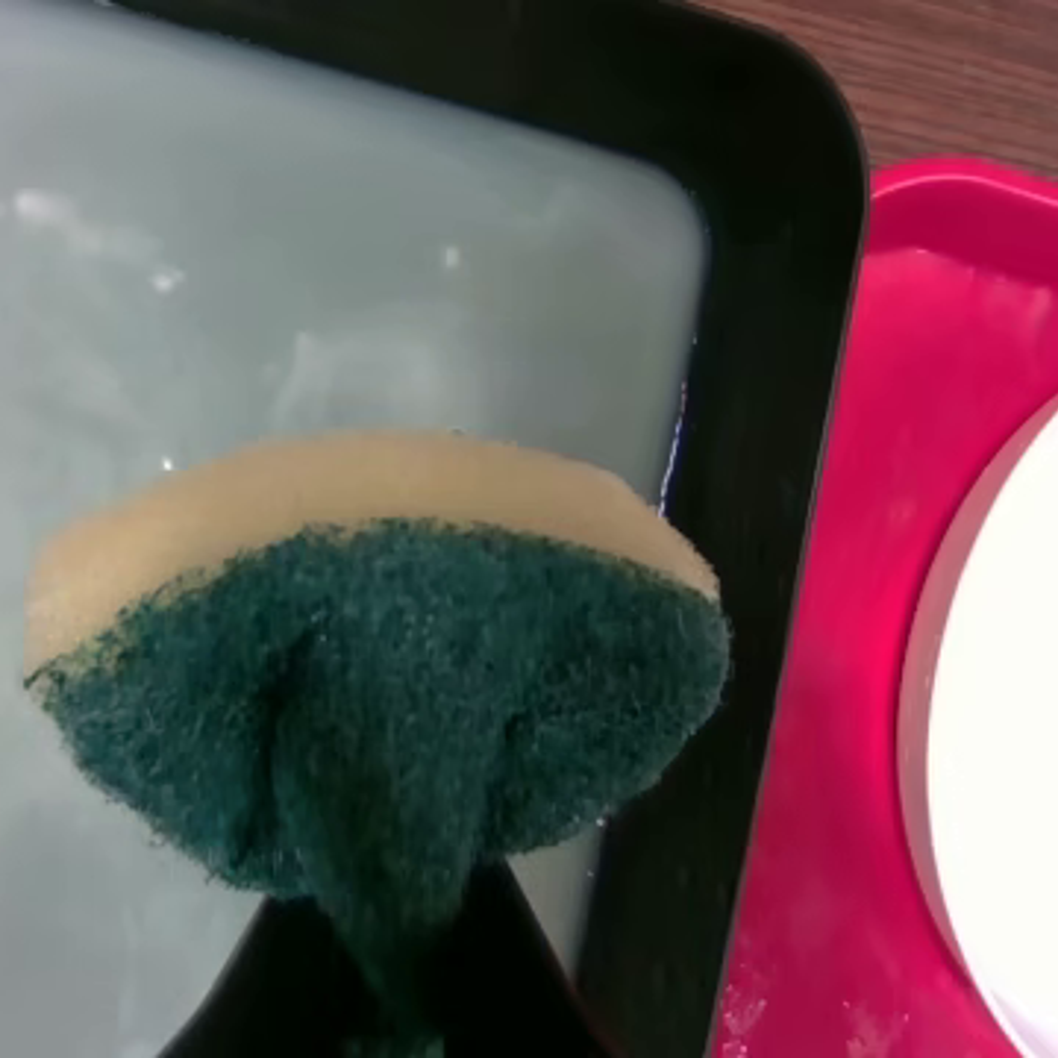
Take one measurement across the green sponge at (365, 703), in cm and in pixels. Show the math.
Actual span ~ 3.7 cm
Edge pixels: (216, 872), (518, 532)
Span in the image = sqrt((518 - 216)**2 + (872 - 532)**2) = 455 px
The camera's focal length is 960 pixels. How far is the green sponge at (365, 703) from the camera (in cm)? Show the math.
Depth = focal length * actual span / span in the image = 960 * 3.7 / 455 = 7.8 cm
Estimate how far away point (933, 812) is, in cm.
19.8
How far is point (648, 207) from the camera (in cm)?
19.1
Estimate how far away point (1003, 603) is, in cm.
20.8
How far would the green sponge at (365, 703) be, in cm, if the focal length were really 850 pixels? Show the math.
Depth = focal length * actual span / span in the image = 850 * 3.7 / 455 = 6.9 cm
